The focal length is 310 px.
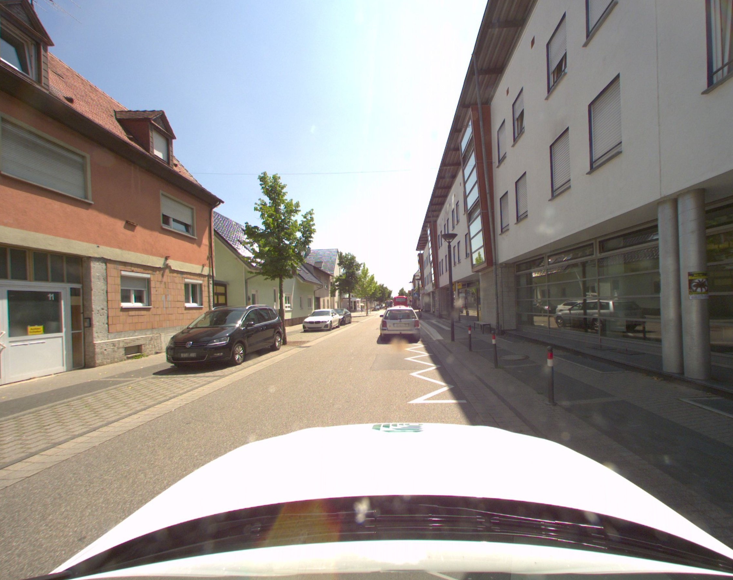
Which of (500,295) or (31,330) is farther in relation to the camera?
(500,295)

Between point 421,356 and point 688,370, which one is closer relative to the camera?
point 688,370

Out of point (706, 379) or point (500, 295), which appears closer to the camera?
point (706, 379)

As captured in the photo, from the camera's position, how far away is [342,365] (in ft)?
26.8

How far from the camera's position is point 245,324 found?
984cm

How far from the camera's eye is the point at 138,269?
39.0 ft

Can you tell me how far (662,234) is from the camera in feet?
16.0

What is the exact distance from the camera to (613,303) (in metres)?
7.55

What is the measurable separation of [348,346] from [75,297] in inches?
325

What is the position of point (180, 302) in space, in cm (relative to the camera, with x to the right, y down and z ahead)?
(-768, 56, 1391)

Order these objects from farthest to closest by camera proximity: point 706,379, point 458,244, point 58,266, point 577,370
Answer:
point 458,244 → point 58,266 → point 577,370 → point 706,379

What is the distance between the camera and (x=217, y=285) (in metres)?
19.3

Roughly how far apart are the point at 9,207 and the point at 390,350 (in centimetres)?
1021

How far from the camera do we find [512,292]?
12.9 metres

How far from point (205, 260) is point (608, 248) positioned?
1611cm

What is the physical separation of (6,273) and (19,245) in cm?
70

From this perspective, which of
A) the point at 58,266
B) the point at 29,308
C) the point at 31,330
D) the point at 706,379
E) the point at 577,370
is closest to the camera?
the point at 706,379

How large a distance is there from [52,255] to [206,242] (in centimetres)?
677

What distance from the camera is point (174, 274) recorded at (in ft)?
44.9

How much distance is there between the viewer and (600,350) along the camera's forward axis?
6.96 metres

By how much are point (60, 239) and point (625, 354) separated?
1435 centimetres

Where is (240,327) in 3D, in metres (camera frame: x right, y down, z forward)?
(-3.72, 1.13, 9.78)

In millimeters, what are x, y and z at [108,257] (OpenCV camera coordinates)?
(-8012, -976, 10699)
